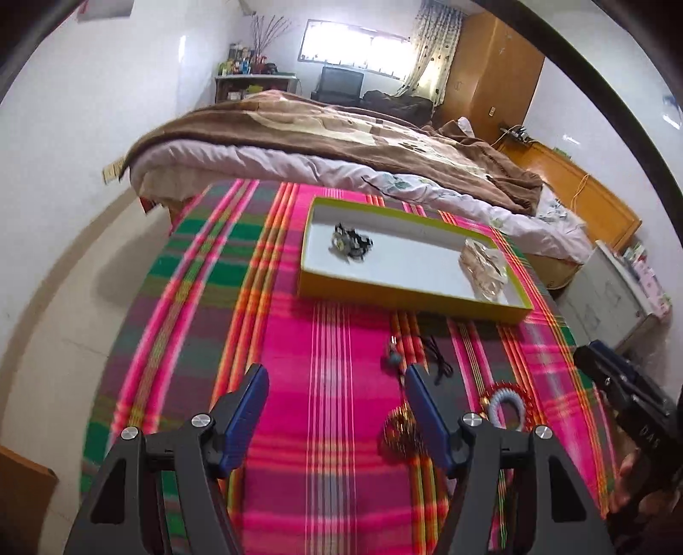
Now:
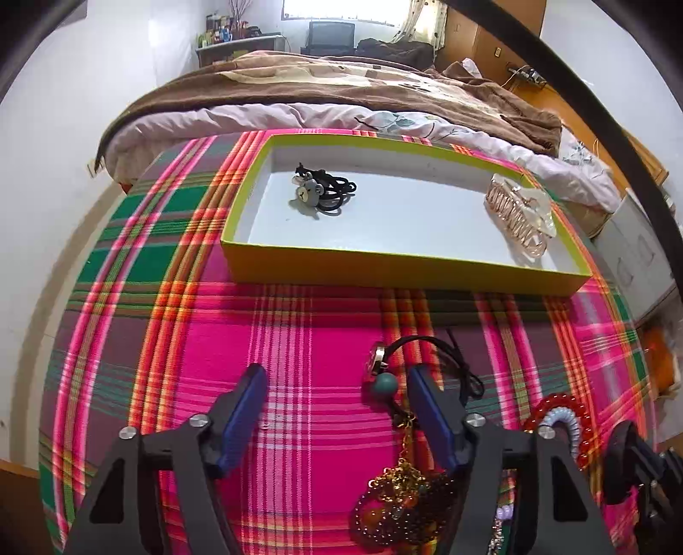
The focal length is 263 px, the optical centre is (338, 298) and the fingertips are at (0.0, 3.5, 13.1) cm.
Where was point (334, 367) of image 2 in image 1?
[364, 352]
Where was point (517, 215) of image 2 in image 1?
[480, 268]
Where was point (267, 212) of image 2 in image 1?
[314, 253]
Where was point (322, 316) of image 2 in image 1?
[356, 322]
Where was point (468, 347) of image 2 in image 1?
[443, 347]
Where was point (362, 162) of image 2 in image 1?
[376, 225]
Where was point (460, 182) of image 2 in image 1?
[443, 243]
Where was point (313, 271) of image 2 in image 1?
[354, 294]
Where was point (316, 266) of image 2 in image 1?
[356, 291]
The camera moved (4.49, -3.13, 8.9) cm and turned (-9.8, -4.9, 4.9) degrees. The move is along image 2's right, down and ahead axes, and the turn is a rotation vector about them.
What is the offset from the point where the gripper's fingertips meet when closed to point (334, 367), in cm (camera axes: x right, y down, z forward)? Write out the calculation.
Same point in image 1: (364, 352)
Lens distortion: small
With the camera's turn undone = (364, 352) rotated by (9.8, 4.9, -4.9) degrees = (389, 303)
Shift in y = 303 - 367 = -64 px
Pixels from centre = 303 - 298 = 5 px
Depth = (focal length * move down - pixels from centre * move ahead) / shift = (263 * (-3.13) - 5 * 8.9) / (-64) = (-823.19 - 44.5) / (-64) = -867.69 / (-64) = 13.6 cm
Right of the camera = (x - centre x) * depth / focal length = (334 - 338) * 13.6 / 263 = -0.2 cm
Down from the camera = (y - centre y) * depth / focal length = (367 - 298) * 13.6 / 263 = 3.6 cm
From the fingertips = (right, down, depth) - fingertips = (-0.2, 3.6, 13.6) - (0.0, 3.5, 13.1) = (-0.2, 0.1, 0.5) cm
If I closed now, would that point be between the fingertips? yes
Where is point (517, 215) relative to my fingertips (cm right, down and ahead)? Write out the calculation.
Same point in image 1: (480, 268)
Lens distortion: too large to triangulate
Depth by eye: about 18.0 cm
Right of the camera: about 15.5 cm
Down from the camera: about -7.2 cm
From the fingertips = (right, down, depth) - fingertips = (15.5, -7.2, 18.0) - (0.0, 3.5, 13.1) = (15.5, -10.7, 4.9) cm
If I closed now, would that point be between the fingertips? no
